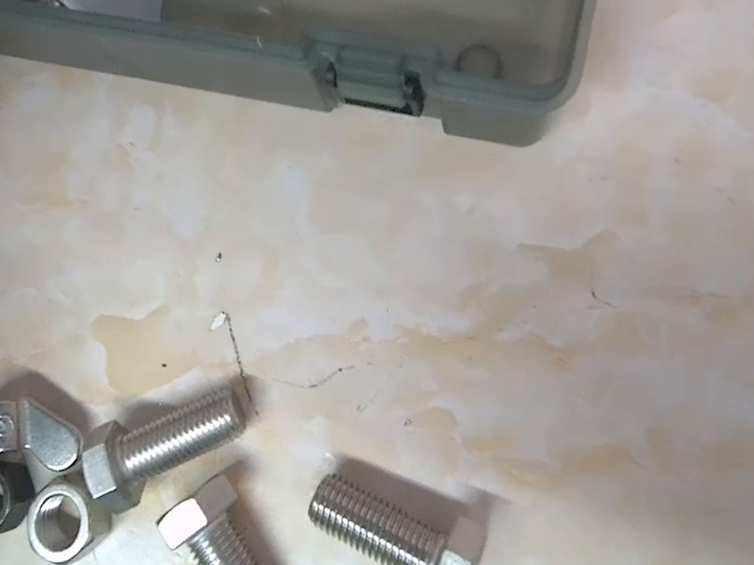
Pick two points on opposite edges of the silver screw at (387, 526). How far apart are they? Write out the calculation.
Actual span ≈ 4.9 cm
Opposite edges: (314, 495), (475, 563)
Span in the image = sqrt((475 - 314)^2 + (563 - 495)^2) = 175 px
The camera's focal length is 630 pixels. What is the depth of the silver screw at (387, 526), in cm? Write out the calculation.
Distance from the camera = focal length * actual span / span in the image = 630 * 4.9 / 175 = 17.6 cm
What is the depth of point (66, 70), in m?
0.252
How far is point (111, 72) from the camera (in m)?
0.240
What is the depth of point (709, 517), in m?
0.176
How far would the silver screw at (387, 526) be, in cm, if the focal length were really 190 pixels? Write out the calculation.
Distance from the camera = focal length * actual span / span in the image = 190 * 4.9 / 175 = 5.3 cm
